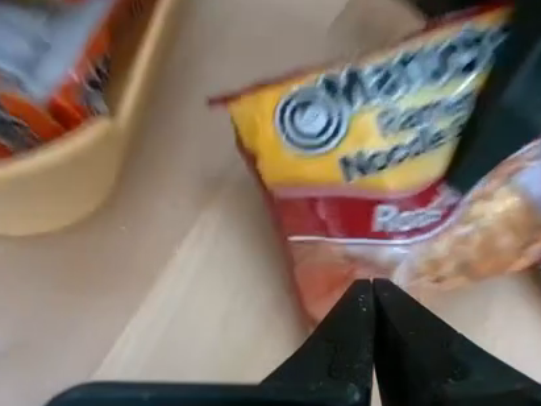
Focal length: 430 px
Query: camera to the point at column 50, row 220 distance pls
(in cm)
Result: 16.1 centimetres
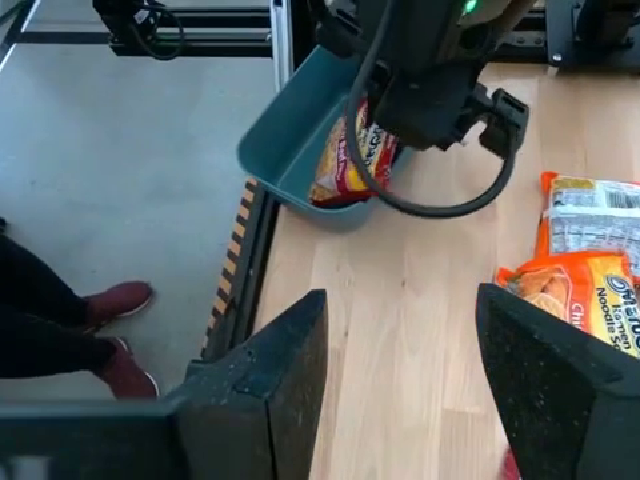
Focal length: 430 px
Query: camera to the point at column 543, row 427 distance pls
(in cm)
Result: 7.0 centimetres
